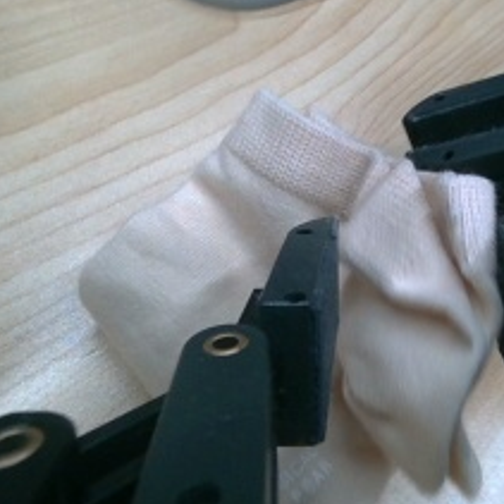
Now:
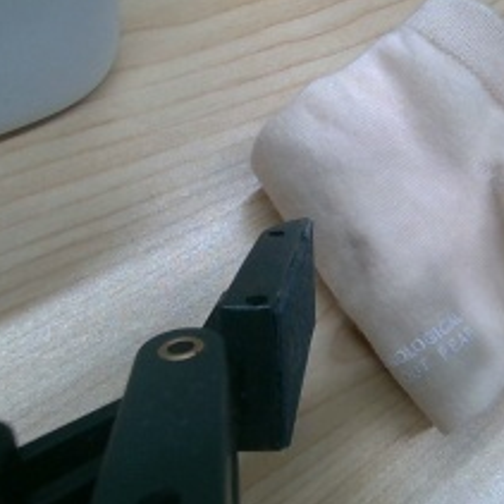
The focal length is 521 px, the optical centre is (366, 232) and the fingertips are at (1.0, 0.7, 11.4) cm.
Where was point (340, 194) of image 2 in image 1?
[174, 336]
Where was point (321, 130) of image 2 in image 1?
[146, 267]
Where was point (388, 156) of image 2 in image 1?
[223, 286]
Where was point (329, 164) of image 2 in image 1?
[158, 304]
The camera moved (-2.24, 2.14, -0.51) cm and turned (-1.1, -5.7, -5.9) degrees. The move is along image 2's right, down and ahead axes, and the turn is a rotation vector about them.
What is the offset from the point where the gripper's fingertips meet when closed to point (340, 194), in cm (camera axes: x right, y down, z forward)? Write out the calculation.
Match in image 1: (174, 336)
Lens distortion: small
With the camera's turn undone = (174, 336) rotated by (1.1, 5.7, 5.9) degrees = (223, 306)
Shift in x = 223 - 340 = -117 px
Pixels from centre = 223 - 366 = -143 px
Depth = (focal length · move right - pixels from centre · move ahead) / shift = (521 · (-2.24) - (-143) · (-0.51)) / (-117) = (-1167.04 - 72.93) / (-117) = -1239.97 / (-117) = 10.6 cm
Right of the camera = (x - centre x) · depth / focal length = (340 - 366) · 10.6 / 521 = -0.5 cm
Down from the camera = (y - centre y) · depth / focal length = (194 - 232) · 10.6 / 521 = -0.8 cm
From the fingertips = (right, down, depth) - fingertips = (-0.5, -0.8, 10.6) - (1.0, 0.7, 11.4) = (-1.5, -1.5, -0.8) cm
Between the fingers? maybe
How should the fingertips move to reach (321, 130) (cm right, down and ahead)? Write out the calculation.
Match in image 1: (146, 267)
Lens distortion: small
With the camera's turn undone = (146, 267) rotated by (1.1, 5.7, 5.9) degrees = (203, 237)
Shift in x = 203 - 321 = -118 px
Pixels from centre = 203 - 366 = -163 px
Depth = (focal length · move right - pixels from centre · move ahead) / shift = (521 · (-2.24) - (-163) · (-0.51)) / (-118) = (-1167.04 - 83.13) / (-118) = -1250.17 / (-118) = 10.6 cm
Right of the camera = (x - centre x) · depth / focal length = (321 - 366) · 10.6 / 521 = -0.9 cm
Down from the camera = (y - centre y) · depth / focal length = (130 - 232) · 10.6 / 521 = -2.1 cm
From the fingertips = (right, down, depth) - fingertips = (-0.9, -2.1, 10.6) - (1.0, 0.7, 11.4) = (-1.9, -2.8, -0.8) cm
Between the fingers? no
